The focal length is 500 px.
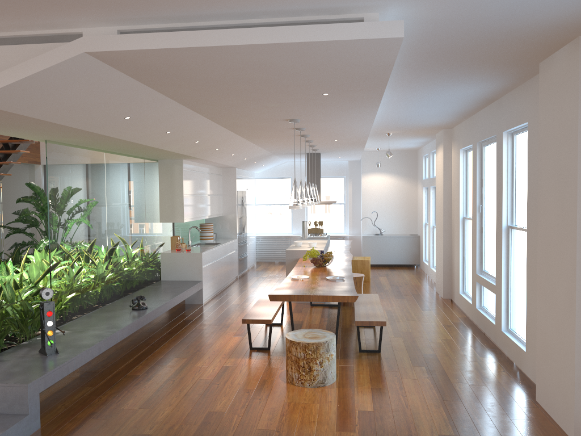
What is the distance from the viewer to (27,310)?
4880 millimetres

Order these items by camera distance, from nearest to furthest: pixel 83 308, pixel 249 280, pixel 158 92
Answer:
pixel 158 92 < pixel 83 308 < pixel 249 280

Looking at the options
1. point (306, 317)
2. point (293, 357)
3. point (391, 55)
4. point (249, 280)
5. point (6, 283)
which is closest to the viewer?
point (391, 55)

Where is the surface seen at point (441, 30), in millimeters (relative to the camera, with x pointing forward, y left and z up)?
(3151, -947, 1171)

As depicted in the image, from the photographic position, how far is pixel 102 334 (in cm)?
487

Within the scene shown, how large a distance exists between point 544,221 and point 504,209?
59.4 inches

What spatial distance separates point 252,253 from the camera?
39.4ft

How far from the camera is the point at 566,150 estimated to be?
3.49 metres

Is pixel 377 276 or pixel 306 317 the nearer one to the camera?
pixel 306 317

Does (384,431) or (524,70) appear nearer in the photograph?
(384,431)

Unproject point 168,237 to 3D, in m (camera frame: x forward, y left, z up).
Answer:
(8.30, 2.02, -0.31)

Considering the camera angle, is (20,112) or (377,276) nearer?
(20,112)

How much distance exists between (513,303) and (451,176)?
310 cm

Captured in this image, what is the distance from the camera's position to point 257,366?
499cm

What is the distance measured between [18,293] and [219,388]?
2.13 m

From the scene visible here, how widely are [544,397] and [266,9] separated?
137 inches

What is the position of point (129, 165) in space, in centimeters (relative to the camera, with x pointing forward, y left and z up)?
(684, 219, 71)

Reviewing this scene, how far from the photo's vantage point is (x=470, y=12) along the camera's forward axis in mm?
2830

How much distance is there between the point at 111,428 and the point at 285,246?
9.18 m

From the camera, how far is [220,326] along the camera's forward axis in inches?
258

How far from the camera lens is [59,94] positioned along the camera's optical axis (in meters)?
3.36

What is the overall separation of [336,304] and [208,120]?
3676mm

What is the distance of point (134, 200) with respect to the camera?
275 inches
